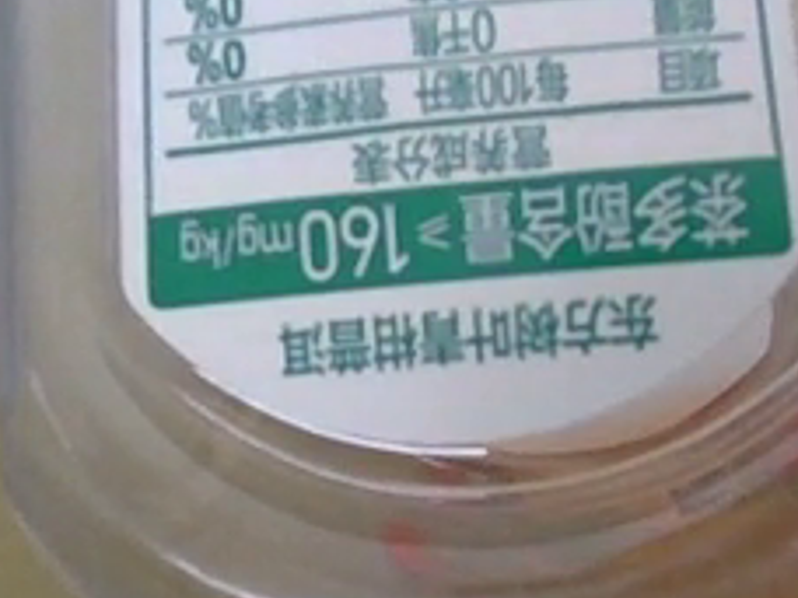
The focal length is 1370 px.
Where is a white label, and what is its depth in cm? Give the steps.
Position in the image: (463, 180)
Edge pixels: (122, 36), (790, 30)
Span in pixels = sqrt((790 - 122)^2 + (36 - 30)^2) = 668 px
True span: about 3.3 cm
Depth = focal length * true span / span in pixels = 1370 * 3.3 / 668 = 6.8 cm
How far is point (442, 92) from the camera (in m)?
0.064
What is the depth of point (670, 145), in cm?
6.4
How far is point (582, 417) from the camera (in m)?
0.064
